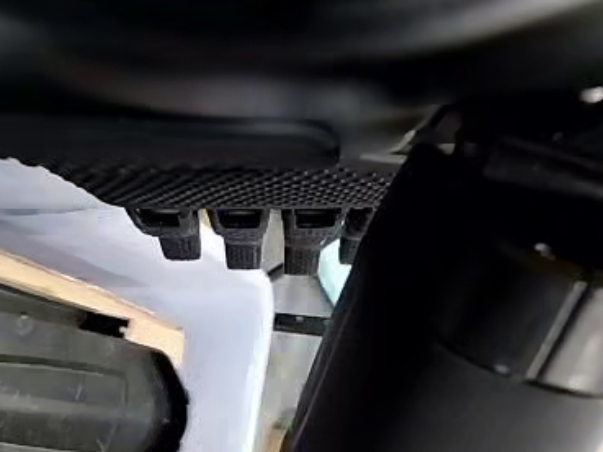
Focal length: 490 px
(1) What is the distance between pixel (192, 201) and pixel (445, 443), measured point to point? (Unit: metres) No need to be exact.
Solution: 0.06 metres
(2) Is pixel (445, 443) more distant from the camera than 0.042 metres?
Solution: Yep
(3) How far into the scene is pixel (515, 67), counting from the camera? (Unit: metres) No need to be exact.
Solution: 0.06 metres
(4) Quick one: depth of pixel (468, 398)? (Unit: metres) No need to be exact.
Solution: 0.06 metres
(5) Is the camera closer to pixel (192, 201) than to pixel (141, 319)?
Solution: Yep
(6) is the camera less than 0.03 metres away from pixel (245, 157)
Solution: Nope
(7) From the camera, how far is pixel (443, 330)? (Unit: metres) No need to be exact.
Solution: 0.06 metres
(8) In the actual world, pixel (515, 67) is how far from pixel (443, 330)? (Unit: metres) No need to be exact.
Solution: 0.03 metres
